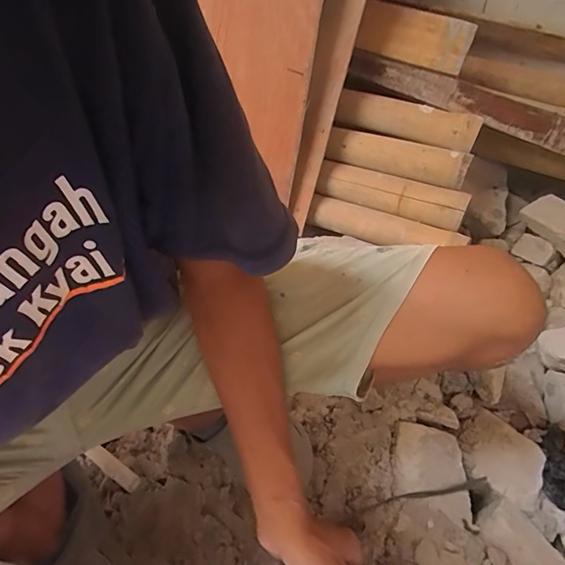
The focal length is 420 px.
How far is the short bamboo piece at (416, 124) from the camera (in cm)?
84.0
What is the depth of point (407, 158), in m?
0.822
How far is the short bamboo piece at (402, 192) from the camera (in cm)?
84.6
